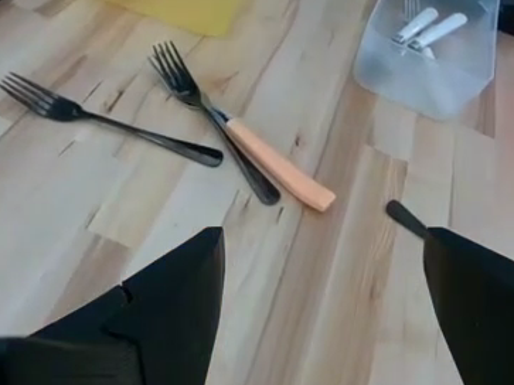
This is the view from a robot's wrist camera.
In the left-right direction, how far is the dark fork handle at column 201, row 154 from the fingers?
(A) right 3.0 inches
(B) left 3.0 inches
B
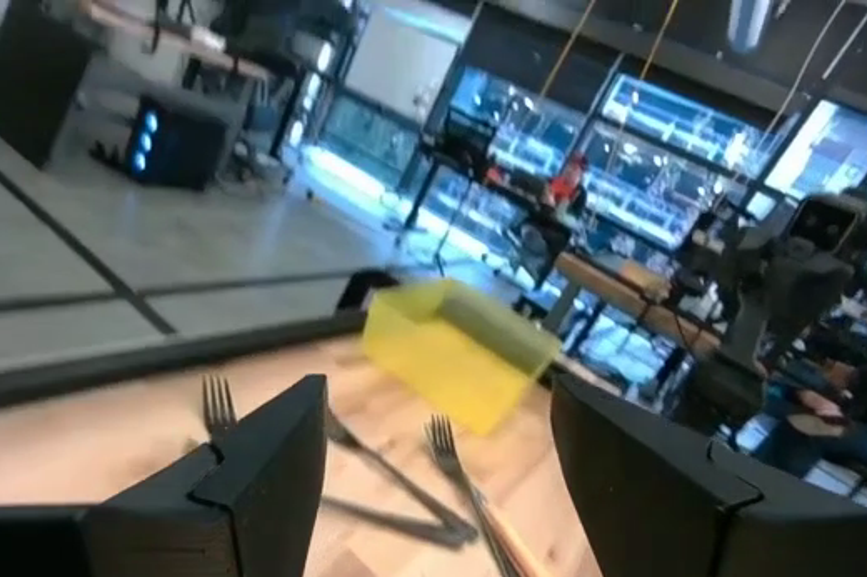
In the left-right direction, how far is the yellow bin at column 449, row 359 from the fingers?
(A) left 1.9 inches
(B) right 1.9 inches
B
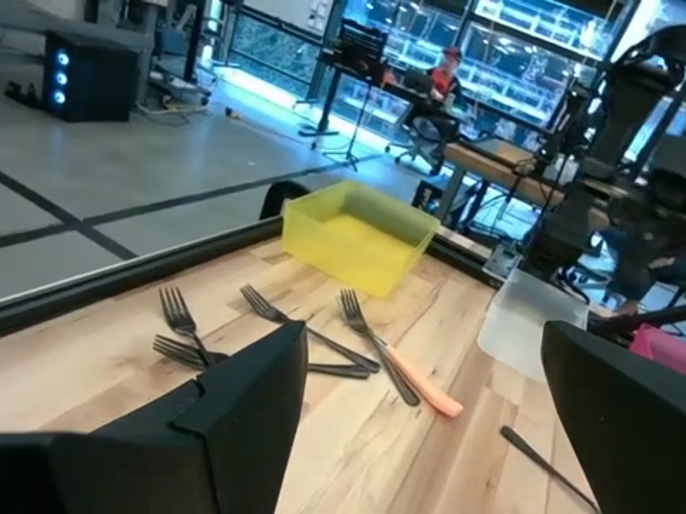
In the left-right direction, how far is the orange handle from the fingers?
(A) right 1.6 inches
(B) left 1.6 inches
A
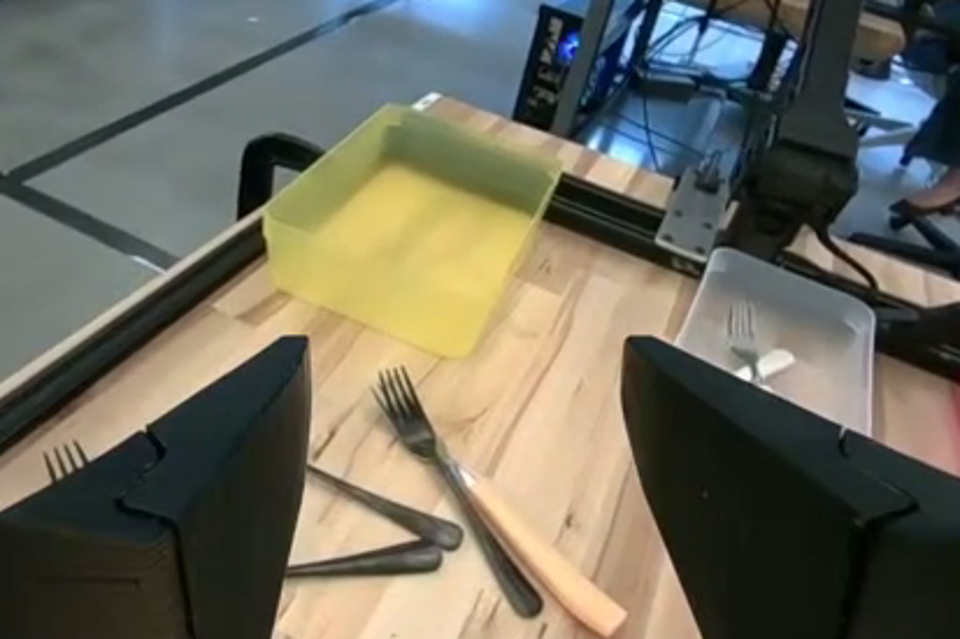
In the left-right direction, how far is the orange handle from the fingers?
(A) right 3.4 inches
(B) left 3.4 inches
A
